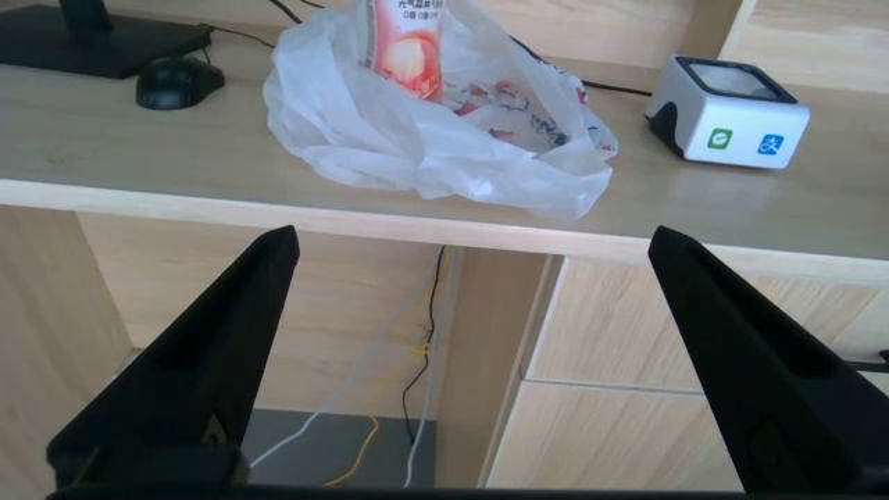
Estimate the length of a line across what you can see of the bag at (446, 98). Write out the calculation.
Actual span ≈ 27.0 cm
Endpoints: (272, 72), (603, 123)
Apparent span = √((603 − 272)² + (123 − 72)²) = 335 px
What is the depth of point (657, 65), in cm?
71.8
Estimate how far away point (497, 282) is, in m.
0.492
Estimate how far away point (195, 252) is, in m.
0.918
